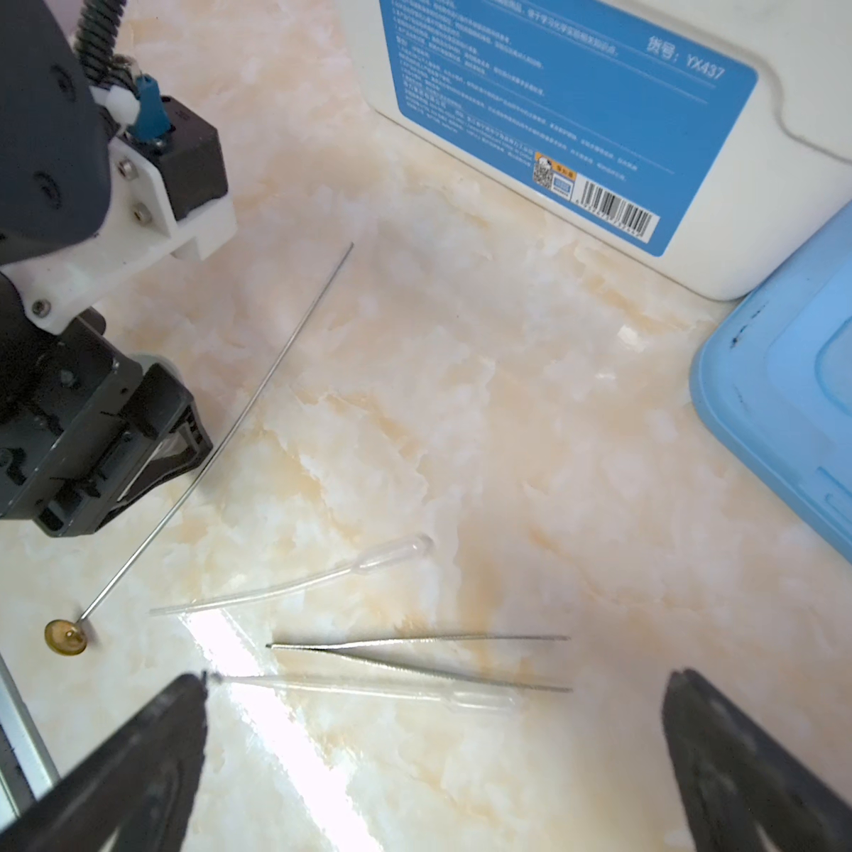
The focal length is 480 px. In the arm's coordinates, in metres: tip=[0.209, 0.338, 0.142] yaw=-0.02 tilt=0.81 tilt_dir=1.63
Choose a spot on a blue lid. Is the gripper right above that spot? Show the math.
Blue lid: pixel (851, 377)
Spot straight below the gripper: (451, 648)
Error right in the picture ≈ 0.200 m
Error up in the picture ≈ 0.116 m
Picture right, in the arm's axes = (cos(yaw), sin(yaw)) = (cos(-0.02), sin(-0.02)) = (1.000, -0.020)
Picture up, in the arm's axes = (-sin(yaw), cos(yaw)) = (0.020, 1.000)
Move = error right · picture right + error up · picture up = 0.200 · (1.000, -0.020) + 0.116 · (0.020, 1.000) = (0.202, 0.112) m
Target = tip + move = (0.209, 0.338) + (0.202, 0.112) = (0.411, 0.450) m
Distance to move = √(0.202² + 0.112²) = 0.231 m
Lined up (within 0.02 m)? 0.231 ≥ 0.02, so no
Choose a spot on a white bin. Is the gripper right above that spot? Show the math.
White bin: pixel (690, 126)
Spot straight below the gripper: (451, 648)
Error right in the picture ≈ 0.102 m
Error up in the picture ≈ 0.187 m
Picture right, in the arm's axes = (cos(yaw), sin(yaw)) = (cos(-0.02), sin(-0.02)) = (1.000, -0.020)
Picture up, in the arm's axes = (-sin(yaw), cos(yaw)) = (0.020, 1.000)
Move = error right · picture right + error up · picture up = 0.102 · (1.000, -0.020) + 0.187 · (0.020, 1.000) = (0.106, 0.185) m
Target = tip + move = (0.209, 0.338) + (0.106, 0.185) = (0.315, 0.523) m
Distance to move = √(0.106² + 0.185²) = 0.213 m
Lined up (within 0.02 m)? 0.213 ≥ 0.02, so no
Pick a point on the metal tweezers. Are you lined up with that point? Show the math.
Metal tweezers: pixel (340, 649)
Spot straight below the gripper: (451, 648)
Error right in the picture ≈ -0.052 m
Error up in the picture ≈ 0.000 m
Picture right, in the arm's axes = (cos(yaw), sin(yaw)) = (cos(-0.02), sin(-0.02)) = (1.000, -0.020)
Picture up, in the arm's axes = (-sin(yaw), cos(yaw)) = (0.020, 1.000)
Move = error right · picture right + error up · picture up = -0.052 · (1.000, -0.020) + 0.000 · (0.020, 1.000) = (-0.052, 0.001) m
Target = tip + move = (0.209, 0.338) + (-0.052, 0.001) = (0.157, 0.339) m
Distance to move = √((-0.052)² + 0.001²) = 0.052 m
Lined up (within 0.02 m)? 0.052 ≥ 0.02, so no
